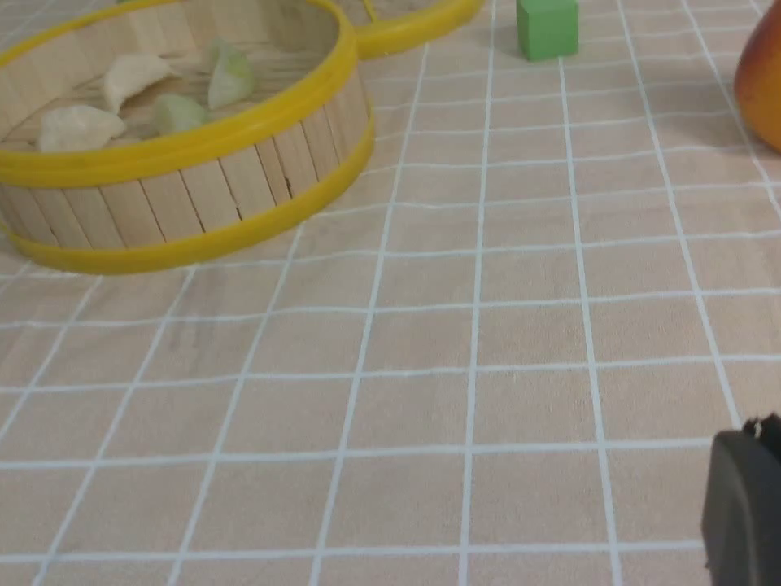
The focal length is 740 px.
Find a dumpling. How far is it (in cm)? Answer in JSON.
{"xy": [78, 127], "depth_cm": 41.2}
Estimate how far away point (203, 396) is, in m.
0.31
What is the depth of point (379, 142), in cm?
46.2
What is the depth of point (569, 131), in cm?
44.5
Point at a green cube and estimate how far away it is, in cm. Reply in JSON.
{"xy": [548, 47], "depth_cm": 51.7}
